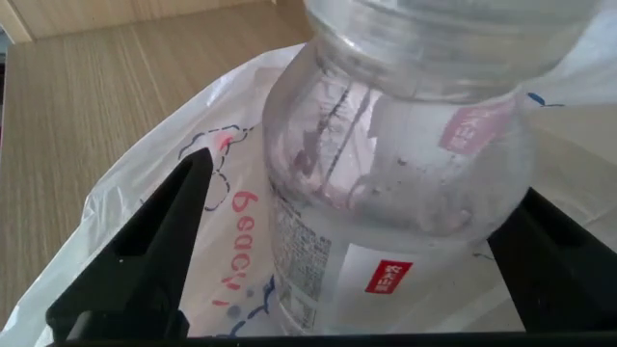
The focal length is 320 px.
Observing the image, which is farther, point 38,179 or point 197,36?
point 197,36

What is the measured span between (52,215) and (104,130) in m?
0.09

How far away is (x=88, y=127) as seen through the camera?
0.28m

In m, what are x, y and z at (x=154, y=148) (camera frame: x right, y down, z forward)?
(-0.071, -0.011, 0.144)

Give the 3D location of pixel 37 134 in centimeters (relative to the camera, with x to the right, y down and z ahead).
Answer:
(-23.6, -3.3, 27.1)

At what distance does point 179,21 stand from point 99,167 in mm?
256

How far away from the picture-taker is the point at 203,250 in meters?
0.18

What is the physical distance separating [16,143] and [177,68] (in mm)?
157

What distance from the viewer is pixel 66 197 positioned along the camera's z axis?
23.0 cm

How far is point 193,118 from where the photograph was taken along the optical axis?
0.15m

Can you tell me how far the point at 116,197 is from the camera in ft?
0.45

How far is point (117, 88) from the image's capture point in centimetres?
31.7

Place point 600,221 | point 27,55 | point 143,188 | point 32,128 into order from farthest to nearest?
point 27,55 > point 32,128 > point 600,221 > point 143,188

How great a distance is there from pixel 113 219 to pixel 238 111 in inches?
2.82

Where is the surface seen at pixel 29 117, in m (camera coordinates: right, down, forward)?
(-0.255, -0.050, 0.285)

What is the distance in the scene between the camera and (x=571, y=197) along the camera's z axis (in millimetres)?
212

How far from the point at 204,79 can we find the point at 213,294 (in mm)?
234

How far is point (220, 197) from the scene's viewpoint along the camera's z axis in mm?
170

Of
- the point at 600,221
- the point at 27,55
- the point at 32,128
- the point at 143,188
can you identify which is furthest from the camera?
the point at 27,55

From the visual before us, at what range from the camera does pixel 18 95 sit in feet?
1.00

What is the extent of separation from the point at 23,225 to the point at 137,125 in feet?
0.37

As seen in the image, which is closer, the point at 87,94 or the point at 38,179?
the point at 38,179
